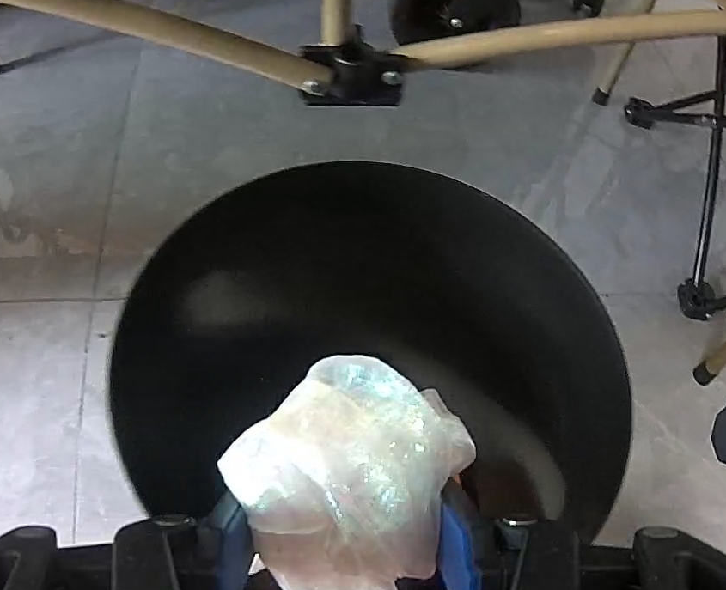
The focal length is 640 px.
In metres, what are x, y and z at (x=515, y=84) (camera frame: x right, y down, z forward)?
(0.204, -0.283, 0.813)

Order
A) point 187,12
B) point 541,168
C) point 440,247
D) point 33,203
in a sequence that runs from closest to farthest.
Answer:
1. point 440,247
2. point 33,203
3. point 541,168
4. point 187,12

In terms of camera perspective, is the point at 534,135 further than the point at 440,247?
Yes

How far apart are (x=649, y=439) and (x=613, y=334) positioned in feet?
1.143

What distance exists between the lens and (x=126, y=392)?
0.781 ft

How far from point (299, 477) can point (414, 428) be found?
27mm

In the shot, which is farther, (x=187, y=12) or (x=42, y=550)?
(x=187, y=12)

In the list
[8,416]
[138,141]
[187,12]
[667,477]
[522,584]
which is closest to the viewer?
[522,584]

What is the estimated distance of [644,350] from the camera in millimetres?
611

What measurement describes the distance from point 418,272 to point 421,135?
0.405 meters

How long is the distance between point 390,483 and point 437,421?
0.021 metres

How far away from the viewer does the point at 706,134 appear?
2.773ft

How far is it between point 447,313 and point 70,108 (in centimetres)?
55.0

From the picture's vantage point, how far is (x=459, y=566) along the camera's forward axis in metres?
0.108

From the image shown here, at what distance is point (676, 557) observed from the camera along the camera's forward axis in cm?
8.2

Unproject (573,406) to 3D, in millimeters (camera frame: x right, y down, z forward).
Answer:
(103, 53, 298)

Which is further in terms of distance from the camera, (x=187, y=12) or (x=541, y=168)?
(x=187, y=12)

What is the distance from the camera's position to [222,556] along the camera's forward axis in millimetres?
99

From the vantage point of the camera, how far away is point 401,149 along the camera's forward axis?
709mm

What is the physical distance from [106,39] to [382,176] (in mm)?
636

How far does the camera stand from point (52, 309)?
21.27 inches

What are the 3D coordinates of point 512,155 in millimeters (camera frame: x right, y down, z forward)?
(176, -165, 733)

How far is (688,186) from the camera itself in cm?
76.8
